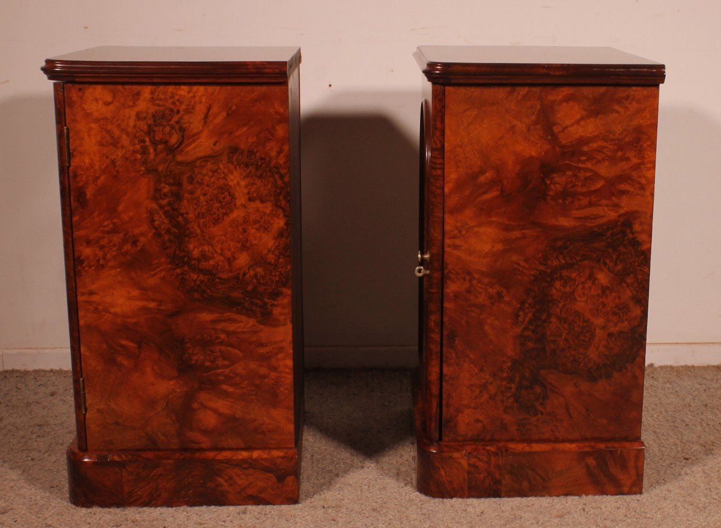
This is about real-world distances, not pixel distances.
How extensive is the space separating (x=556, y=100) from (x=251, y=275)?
68 centimetres

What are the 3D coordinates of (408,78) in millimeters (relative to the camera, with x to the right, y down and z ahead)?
(136, -526, 2420)

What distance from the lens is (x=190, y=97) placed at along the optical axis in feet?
5.24

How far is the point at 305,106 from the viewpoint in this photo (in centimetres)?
244

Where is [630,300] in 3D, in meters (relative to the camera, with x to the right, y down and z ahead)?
(0.55, 0.07, 1.72)

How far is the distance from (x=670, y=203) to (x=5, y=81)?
195 cm

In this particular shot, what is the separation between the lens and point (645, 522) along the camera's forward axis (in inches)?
67.7

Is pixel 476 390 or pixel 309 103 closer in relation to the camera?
pixel 476 390

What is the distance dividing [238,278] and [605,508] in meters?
0.89

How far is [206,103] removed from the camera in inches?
63.0

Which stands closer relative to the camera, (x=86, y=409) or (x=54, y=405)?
(x=86, y=409)

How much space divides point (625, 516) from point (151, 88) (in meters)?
1.27

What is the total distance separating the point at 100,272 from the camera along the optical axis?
5.49ft

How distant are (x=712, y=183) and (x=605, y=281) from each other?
3.27 feet

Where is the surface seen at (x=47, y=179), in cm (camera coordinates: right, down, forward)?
(-91, -24, 247)

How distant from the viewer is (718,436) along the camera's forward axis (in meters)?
2.12

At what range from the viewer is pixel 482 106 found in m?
1.62

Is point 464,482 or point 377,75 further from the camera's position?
point 377,75

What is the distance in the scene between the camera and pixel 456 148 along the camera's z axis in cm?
164

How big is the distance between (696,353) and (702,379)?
13 centimetres

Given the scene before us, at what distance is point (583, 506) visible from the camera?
177 cm
